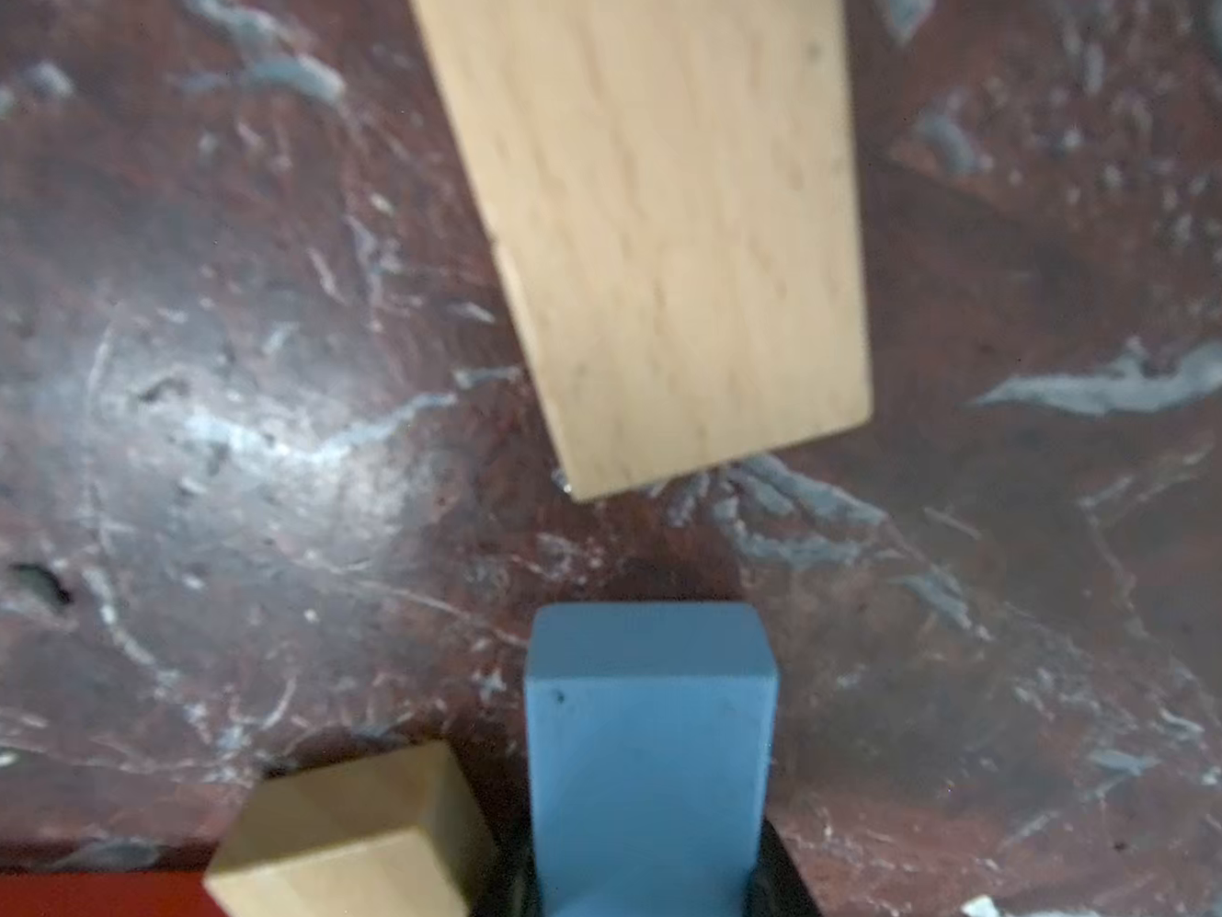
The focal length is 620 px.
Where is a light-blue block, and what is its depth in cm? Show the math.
Location: (649, 682)
Endpoints: (532, 820), (761, 815)
Size in the image = √((761 - 532)² + (820 - 815)²) = 229 px
Physical size ≈ 2.8 cm
Depth = focal length × physical size / size in the image = 620 × 2.8 / 229 = 7.6 cm
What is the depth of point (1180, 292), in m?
0.071
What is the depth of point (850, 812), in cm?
10.4
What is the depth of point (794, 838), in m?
0.106
